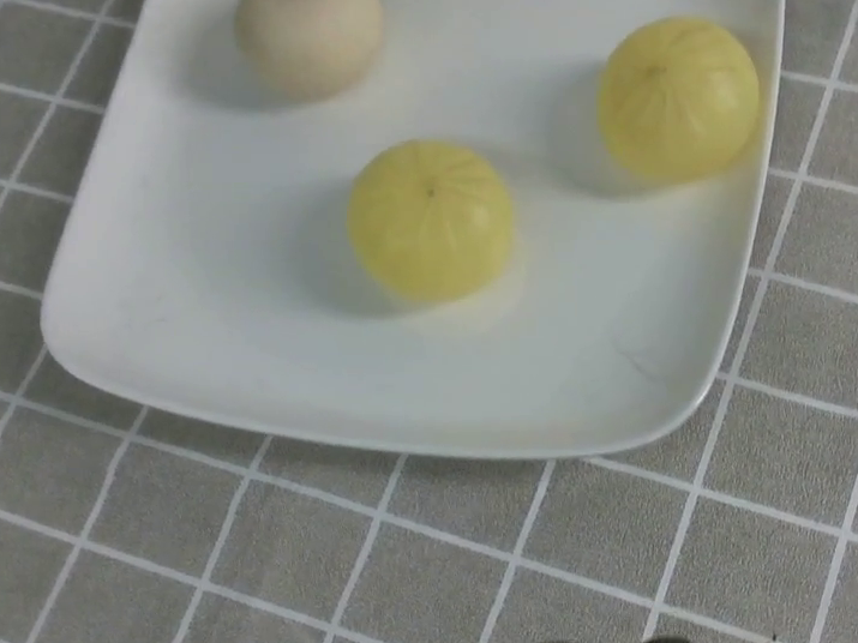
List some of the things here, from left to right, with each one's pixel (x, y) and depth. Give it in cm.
1. yellow round fruit: [430, 221]; 35.0 cm
2. yellow round fruit: [679, 97]; 35.2 cm

